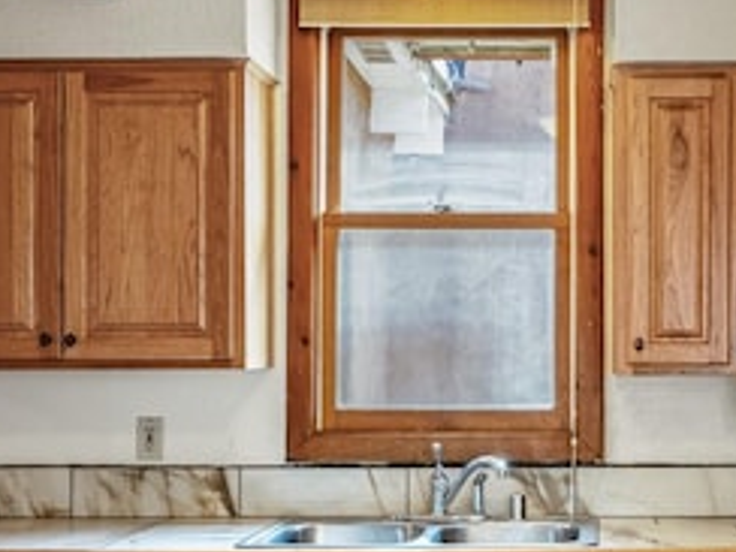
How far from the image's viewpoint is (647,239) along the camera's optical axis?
3111 mm

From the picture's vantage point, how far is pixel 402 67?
3.64 meters

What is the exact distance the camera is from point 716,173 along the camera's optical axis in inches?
122

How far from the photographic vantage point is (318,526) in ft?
11.1

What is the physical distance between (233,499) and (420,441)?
1.74 ft

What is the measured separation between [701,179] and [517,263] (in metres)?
0.63

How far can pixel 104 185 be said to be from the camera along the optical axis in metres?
3.34

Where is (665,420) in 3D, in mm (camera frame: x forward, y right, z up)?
(3358, 810, -395)

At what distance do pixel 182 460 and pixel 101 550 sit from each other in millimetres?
615

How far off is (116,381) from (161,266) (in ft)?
1.48

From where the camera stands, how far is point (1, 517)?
359 centimetres

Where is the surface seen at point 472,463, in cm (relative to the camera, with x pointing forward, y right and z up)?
(333, 28, -50)

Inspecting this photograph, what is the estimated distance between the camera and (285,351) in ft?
11.7

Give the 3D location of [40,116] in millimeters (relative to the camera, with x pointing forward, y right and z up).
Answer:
(3373, -799, 392)

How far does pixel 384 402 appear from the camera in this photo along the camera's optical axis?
3.54 metres

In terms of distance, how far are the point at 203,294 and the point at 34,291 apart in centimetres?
42

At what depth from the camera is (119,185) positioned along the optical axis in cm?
333

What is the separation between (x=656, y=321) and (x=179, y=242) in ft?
3.98
